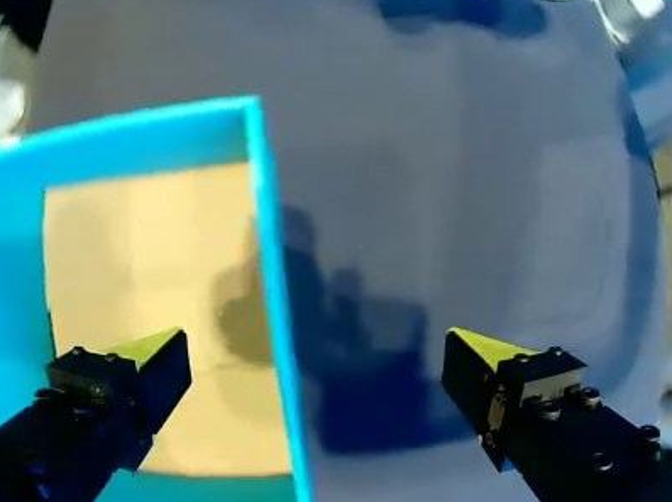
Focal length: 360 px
Prompt: Give the depth of the spot at (129, 230) relative to the camera. Report lengths in inches. Round it.
Response: 13

Prompt: Give the depth of the spot at (484, 257) relative to the camera. Report lengths in inches. Round it.
Response: 15

Prompt: Give the depth of the spot at (324, 448) relative to the camera. Report lengths in inches. Round it.
Response: 14

Prompt: Give the depth of the spot at (188, 310) relative to the camera. Report lengths in inches. Round it.
Response: 14

Prompt: Give the depth of the spot at (562, 347) relative to the camera. Report lengths in inches. Round it.
Response: 16

Prompt: Give the depth of the spot at (517, 81) relative to the camera. Report lengths in inches. Round it.
Response: 16

Prompt: I'd like the distance from the camera to the spot at (346, 39). Report lengths in inches. Round it.
Response: 15

Prompt: Based on this photo, what's the distance between the spot at (188, 310) and the spot at (562, 347), in inches? Round it.
Response: 18

